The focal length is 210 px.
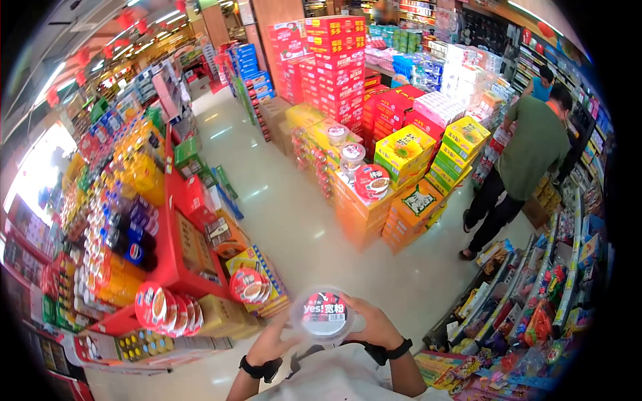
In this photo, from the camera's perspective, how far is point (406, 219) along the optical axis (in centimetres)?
117.7

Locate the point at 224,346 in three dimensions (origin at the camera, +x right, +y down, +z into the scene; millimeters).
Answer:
(-640, 1169, 1188)

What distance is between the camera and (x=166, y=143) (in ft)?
4.287

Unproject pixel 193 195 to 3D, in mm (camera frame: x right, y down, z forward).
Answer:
(-775, -4, 1252)

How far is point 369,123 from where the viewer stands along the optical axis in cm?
158.8

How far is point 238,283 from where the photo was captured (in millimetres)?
993

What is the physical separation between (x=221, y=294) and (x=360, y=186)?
3.131 ft

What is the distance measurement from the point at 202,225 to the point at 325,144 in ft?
3.304

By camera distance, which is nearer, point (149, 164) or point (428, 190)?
point (149, 164)

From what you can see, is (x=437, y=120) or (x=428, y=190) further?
(x=428, y=190)

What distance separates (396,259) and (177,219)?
73.42 inches

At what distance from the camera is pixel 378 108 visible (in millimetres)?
1367

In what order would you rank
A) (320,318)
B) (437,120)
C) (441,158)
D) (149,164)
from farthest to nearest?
(441,158)
(437,120)
(149,164)
(320,318)

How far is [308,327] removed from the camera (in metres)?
0.377

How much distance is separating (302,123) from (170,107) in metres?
1.916

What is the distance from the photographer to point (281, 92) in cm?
225.7

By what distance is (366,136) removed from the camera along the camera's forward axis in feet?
5.660

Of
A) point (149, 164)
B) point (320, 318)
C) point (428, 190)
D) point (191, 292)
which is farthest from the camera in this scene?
point (428, 190)

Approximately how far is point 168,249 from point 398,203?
1330 mm

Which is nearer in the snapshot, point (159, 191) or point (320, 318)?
point (320, 318)

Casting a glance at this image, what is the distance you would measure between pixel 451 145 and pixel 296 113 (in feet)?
3.870

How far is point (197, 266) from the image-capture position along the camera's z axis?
3.076 ft

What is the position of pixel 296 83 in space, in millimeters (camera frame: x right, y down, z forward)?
(-106, -1195, 1951)
